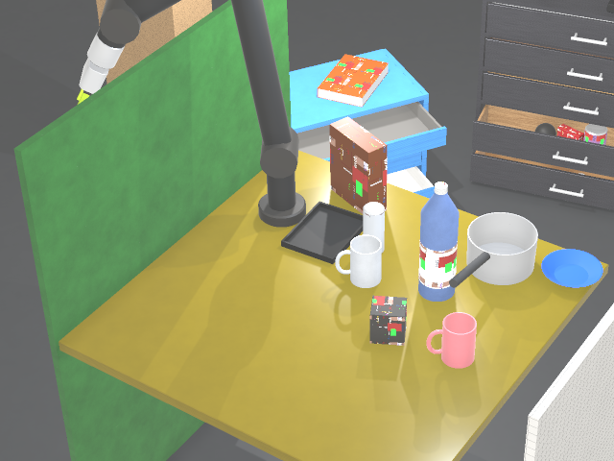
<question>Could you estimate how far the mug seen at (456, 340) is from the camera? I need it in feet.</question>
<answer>roughly 10.2 feet</answer>
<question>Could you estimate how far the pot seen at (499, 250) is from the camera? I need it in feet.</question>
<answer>roughly 11.5 feet</answer>
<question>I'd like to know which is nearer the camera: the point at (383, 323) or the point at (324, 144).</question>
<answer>the point at (383, 323)</answer>
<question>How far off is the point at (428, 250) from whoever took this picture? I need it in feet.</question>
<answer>roughly 10.7 feet</answer>
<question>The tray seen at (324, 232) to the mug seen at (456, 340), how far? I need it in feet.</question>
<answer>roughly 1.9 feet</answer>
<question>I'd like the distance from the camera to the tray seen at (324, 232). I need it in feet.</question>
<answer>roughly 11.7 feet</answer>
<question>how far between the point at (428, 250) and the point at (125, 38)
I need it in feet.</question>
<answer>roughly 2.8 feet</answer>
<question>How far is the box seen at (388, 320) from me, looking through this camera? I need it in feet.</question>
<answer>roughly 10.5 feet</answer>
